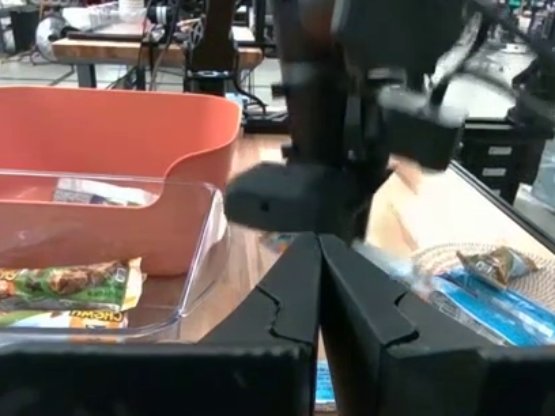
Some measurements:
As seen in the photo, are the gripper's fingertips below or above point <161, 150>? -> below
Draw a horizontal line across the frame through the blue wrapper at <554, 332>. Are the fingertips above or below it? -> above
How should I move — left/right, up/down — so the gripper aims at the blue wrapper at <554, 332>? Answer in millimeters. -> right 173 and down 143
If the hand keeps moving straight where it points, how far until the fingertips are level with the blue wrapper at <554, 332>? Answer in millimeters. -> 148
